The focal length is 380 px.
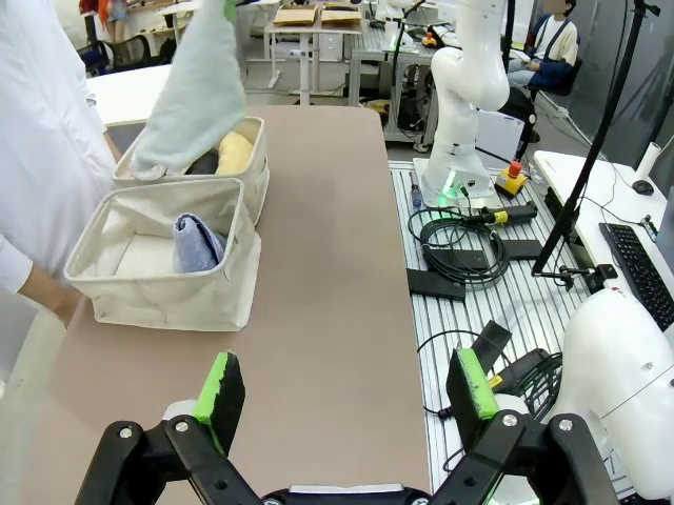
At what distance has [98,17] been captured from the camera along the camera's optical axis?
289.1cm

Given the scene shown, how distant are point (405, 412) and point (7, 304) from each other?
216.1cm

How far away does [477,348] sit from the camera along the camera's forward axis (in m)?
0.717

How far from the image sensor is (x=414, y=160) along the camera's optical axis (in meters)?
1.169

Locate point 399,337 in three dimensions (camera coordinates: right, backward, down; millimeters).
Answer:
(100, -581, 126)

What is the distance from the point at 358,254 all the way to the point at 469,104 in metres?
0.513

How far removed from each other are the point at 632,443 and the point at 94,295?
71.4 cm

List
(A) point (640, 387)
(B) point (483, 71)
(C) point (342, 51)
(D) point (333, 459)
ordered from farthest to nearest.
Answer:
(C) point (342, 51) → (B) point (483, 71) → (D) point (333, 459) → (A) point (640, 387)

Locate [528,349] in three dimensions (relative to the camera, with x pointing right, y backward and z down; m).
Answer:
(0.409, -0.724, 0.198)

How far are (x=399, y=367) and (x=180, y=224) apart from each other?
36.5cm

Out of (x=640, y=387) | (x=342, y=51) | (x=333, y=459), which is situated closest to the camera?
(x=640, y=387)

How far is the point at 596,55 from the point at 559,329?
3.376 m

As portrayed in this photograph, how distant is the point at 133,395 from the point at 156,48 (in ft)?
13.370

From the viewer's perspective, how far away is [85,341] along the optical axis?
538 mm

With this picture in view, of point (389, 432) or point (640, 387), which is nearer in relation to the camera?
point (640, 387)

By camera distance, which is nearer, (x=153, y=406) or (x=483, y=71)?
(x=153, y=406)

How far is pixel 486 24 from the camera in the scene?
66.7 centimetres

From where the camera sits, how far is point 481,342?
0.726m

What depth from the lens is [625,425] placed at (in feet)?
0.869

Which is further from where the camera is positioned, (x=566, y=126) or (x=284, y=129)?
(x=566, y=126)

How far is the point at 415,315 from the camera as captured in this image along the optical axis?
30.83 inches

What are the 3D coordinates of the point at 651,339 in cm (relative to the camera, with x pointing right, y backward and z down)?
(31.4, -28.0, 8.3)

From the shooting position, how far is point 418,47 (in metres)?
2.157
